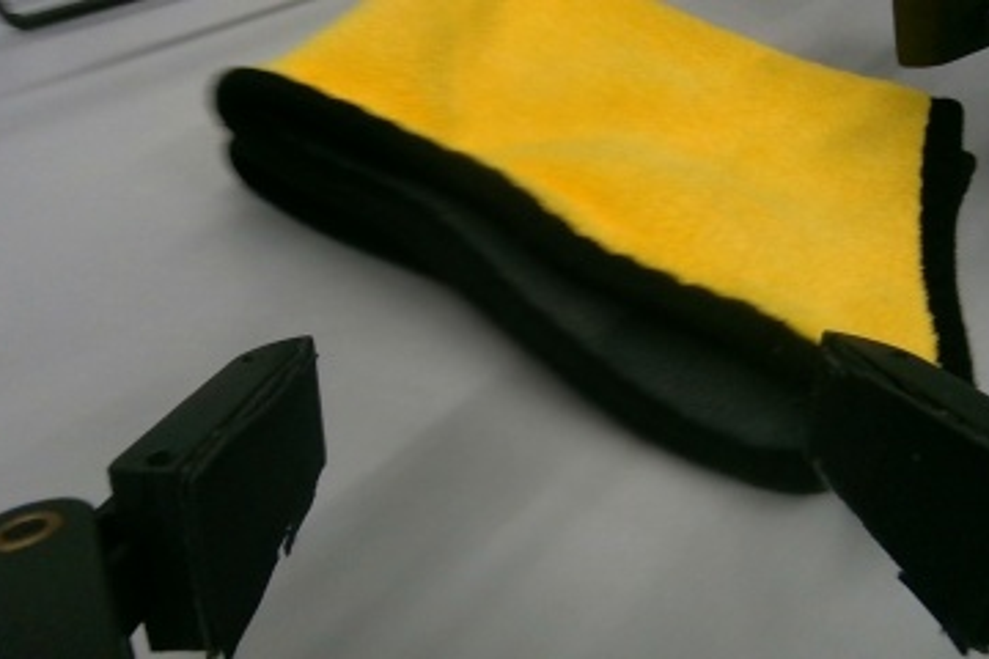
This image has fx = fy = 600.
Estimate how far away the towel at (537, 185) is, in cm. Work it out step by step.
Real span ≈ 23.6 cm
Endpoints: (219, 79), (962, 328)
Apparent span = √((962 - 219)² + (328 - 79)²) = 784 px
Distance = focal length · real span / apparent span = 600 · 23.6 / 784 = 18.1 cm
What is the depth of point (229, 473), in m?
0.07
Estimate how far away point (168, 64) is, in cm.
19.3
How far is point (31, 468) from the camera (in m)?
0.13
